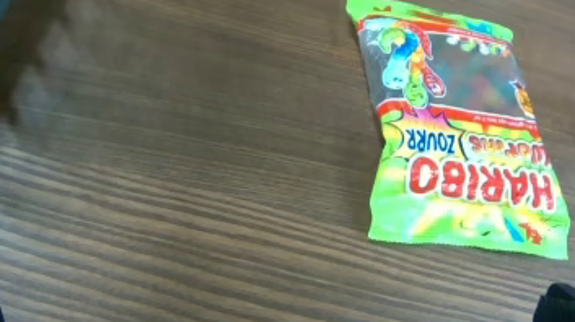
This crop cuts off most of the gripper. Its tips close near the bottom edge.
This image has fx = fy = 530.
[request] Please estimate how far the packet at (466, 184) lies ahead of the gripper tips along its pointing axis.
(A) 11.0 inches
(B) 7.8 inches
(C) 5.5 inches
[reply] (B)
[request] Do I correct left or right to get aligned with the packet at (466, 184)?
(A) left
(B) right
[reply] (B)
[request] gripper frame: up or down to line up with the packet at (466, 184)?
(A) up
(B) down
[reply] (B)
